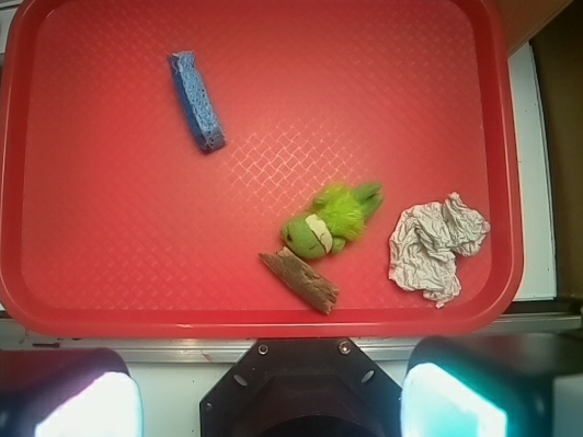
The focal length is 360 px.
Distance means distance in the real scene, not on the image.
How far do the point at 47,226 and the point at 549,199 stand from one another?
410mm

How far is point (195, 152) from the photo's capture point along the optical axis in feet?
0.932

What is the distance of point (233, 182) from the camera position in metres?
0.284

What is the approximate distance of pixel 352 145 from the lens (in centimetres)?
29.4

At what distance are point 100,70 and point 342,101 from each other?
0.201 metres

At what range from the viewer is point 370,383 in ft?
0.809

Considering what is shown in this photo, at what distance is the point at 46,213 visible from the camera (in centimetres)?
27.0

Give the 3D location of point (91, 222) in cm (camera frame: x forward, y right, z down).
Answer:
(27.2, -15.8, 0.3)

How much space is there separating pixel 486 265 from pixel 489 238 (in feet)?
0.072

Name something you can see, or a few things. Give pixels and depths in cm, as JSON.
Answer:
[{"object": "green plush toy", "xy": [331, 219], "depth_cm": 25.2}, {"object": "crumpled paper", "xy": [433, 244], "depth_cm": 27.7}, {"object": "red tray", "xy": [26, 287], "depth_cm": 26.1}, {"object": "wood chip", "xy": [299, 279], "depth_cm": 26.5}]

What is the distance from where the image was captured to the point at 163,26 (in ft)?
0.965

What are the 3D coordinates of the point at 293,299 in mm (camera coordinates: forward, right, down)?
(276, 2, 62)

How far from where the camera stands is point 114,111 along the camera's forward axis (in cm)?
28.3

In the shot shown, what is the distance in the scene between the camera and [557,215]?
30.0 cm

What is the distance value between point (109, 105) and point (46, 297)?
0.533ft
